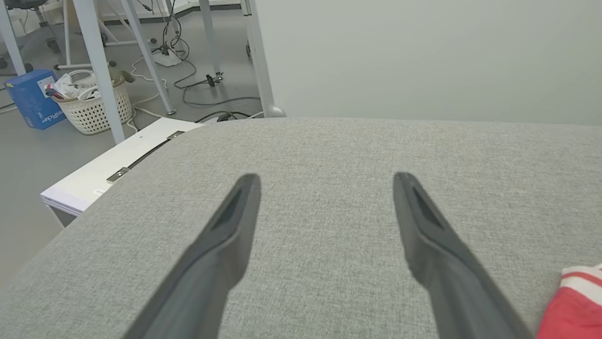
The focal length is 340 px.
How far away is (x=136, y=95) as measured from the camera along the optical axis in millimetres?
1503

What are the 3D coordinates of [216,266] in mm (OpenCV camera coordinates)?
(-19, 22, 76)

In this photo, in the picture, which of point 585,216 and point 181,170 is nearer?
point 585,216

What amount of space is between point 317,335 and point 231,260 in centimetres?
11.6

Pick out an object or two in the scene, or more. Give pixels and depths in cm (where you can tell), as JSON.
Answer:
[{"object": "blue box", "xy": [36, 97], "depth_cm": 127.1}, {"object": "white basket", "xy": [93, 106]}]

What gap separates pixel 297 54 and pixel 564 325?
541 millimetres

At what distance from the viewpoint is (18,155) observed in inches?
47.42

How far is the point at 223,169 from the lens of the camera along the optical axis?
31.8 centimetres

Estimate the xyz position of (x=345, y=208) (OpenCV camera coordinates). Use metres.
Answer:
(0.033, 0.028, 0.244)

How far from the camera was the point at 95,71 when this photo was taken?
91.0cm

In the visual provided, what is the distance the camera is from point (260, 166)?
1.017ft

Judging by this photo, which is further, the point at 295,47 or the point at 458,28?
the point at 295,47

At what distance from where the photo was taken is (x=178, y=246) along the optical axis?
0.246 meters

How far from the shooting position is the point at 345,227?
0.230 meters

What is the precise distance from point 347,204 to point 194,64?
1.736 m

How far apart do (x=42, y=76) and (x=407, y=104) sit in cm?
138.2

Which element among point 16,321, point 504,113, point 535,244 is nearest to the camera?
point 535,244

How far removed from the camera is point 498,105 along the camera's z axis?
0.528 metres
